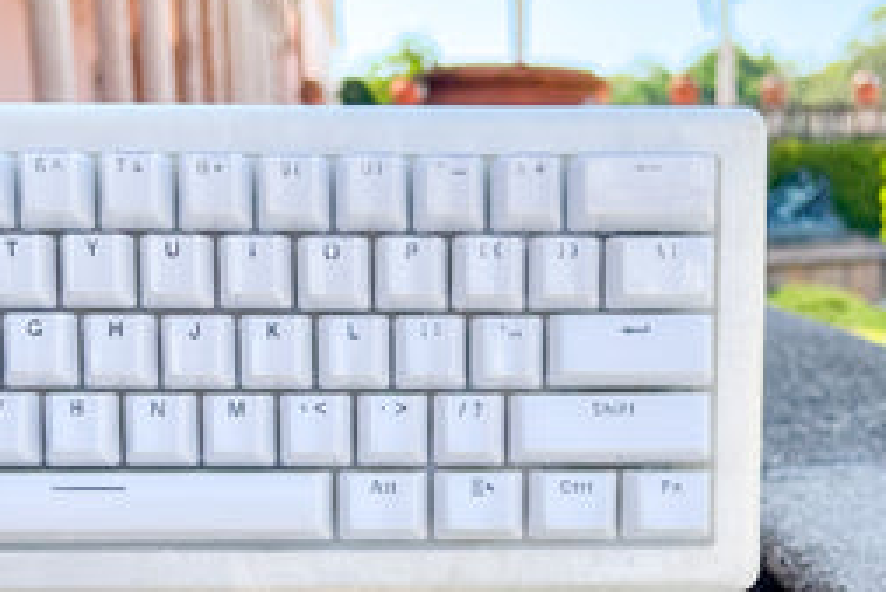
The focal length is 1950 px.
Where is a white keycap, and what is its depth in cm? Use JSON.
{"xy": [611, 429], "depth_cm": 49.3}
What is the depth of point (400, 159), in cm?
48.9
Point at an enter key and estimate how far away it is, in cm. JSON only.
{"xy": [632, 352], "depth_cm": 49.3}
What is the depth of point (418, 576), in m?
0.492
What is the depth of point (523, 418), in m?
0.491
